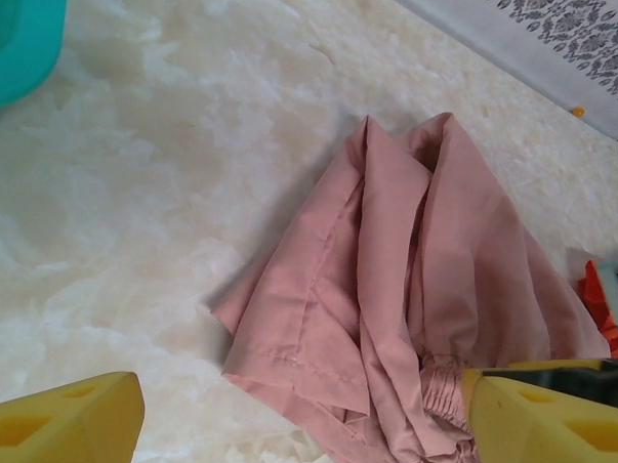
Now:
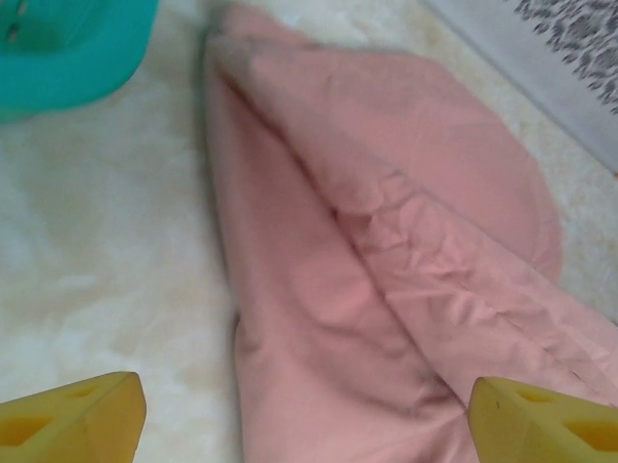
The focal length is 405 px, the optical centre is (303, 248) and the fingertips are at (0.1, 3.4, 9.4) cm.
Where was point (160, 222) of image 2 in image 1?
[122, 208]
